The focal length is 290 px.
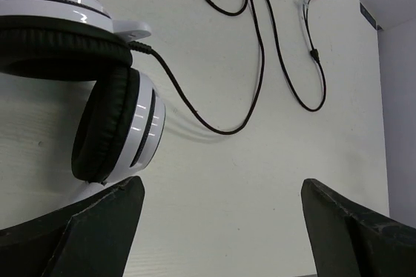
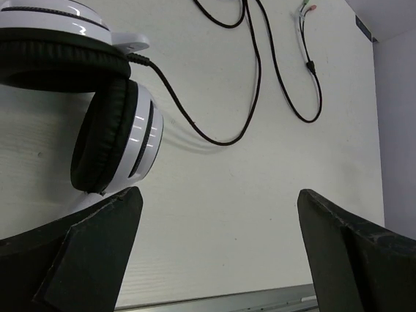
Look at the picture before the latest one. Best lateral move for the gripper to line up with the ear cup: left.
